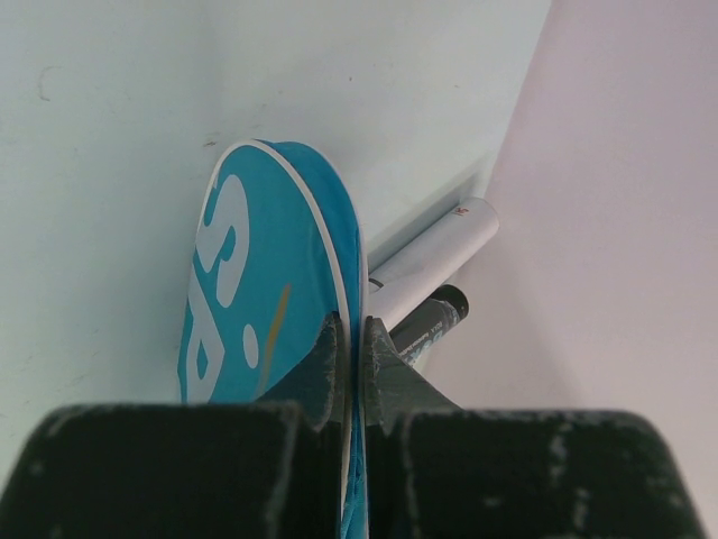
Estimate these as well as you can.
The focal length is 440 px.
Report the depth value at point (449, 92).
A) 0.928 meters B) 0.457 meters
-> B
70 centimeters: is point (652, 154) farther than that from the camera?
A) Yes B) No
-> B
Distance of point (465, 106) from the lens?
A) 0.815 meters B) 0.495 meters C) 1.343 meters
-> B
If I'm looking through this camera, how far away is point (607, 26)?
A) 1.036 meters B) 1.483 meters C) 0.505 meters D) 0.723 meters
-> C
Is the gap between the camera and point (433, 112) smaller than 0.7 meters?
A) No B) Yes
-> B
